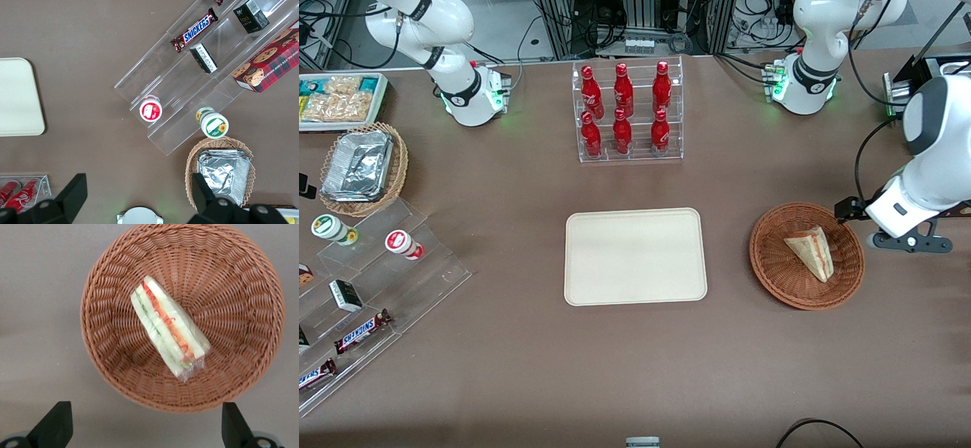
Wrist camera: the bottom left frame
Estimate the real-world distance between the surface at (x=171, y=426) and the basket at (x=238, y=294). Report lengths in centimetres. Leave out the unit. 27.2
Camera-to-sandwich at (x=170, y=327) range? Report lengths in centimetres. Leave out the unit. 32.3
Which is nearest the camera out of the basket at (x=238, y=294) and the surface at (x=65, y=364)? basket at (x=238, y=294)
